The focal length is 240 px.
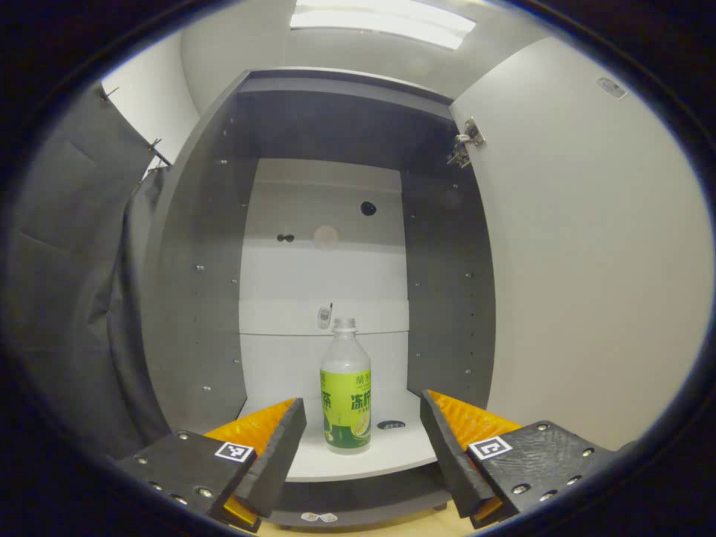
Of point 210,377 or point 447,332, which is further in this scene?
point 447,332

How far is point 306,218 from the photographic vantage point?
1.700 feet

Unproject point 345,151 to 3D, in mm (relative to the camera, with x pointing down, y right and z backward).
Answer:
(-310, -28, -492)

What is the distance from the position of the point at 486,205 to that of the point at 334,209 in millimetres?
351

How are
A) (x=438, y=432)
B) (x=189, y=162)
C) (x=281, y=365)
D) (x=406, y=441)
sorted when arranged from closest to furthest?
1. (x=438, y=432)
2. (x=189, y=162)
3. (x=406, y=441)
4. (x=281, y=365)

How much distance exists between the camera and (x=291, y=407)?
5.02 inches

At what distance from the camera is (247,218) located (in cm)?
48.5

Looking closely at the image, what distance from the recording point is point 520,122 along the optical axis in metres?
0.187

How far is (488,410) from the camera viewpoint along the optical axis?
22.9 centimetres

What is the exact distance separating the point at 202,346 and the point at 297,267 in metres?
0.285

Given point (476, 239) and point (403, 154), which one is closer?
point (476, 239)

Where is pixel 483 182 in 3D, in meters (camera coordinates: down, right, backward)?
(-0.136, 0.175, -0.278)

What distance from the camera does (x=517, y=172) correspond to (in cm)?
21.5

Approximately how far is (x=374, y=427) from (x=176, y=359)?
33.2 cm

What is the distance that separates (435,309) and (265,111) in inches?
20.30

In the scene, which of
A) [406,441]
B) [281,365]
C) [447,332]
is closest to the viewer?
[406,441]

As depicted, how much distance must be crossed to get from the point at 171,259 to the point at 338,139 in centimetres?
41.9

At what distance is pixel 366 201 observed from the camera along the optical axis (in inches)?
22.15

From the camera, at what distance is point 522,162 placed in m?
0.205

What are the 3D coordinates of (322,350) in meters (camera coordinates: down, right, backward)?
(0.192, -0.073, -0.463)

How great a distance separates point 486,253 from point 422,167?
0.289 meters

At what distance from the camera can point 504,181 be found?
0.786ft

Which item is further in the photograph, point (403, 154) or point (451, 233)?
point (403, 154)
